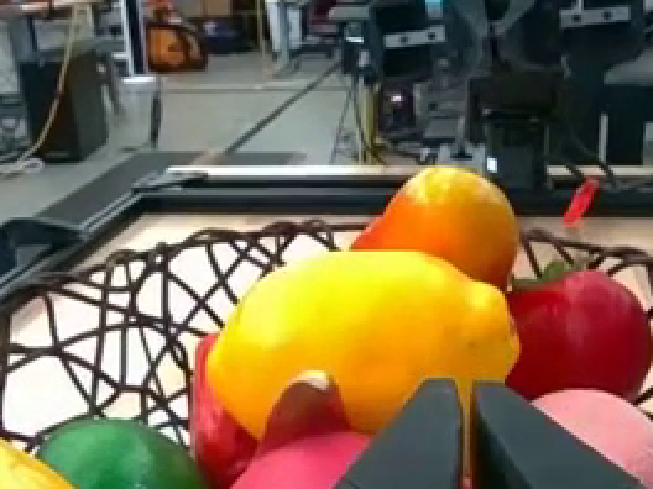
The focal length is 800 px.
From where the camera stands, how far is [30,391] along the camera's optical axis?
0.505 metres

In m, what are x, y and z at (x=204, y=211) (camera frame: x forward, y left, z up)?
(0.832, 0.122, 0.033)

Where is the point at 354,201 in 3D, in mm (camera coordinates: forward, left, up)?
(789, -30, 42)

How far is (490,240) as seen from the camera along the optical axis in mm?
298

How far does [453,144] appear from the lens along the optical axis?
777 mm

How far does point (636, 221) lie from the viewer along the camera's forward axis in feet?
2.328

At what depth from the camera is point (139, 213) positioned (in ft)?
2.693

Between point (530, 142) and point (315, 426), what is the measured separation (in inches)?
22.21

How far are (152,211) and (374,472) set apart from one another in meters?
0.782

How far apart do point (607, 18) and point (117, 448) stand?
459mm

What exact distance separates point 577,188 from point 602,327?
1.474 ft

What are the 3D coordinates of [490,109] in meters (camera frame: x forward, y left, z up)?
(0.720, -0.150, 0.121)

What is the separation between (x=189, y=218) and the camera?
820mm

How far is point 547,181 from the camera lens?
74.3 centimetres

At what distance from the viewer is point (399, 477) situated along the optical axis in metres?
0.074

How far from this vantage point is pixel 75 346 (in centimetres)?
54.6
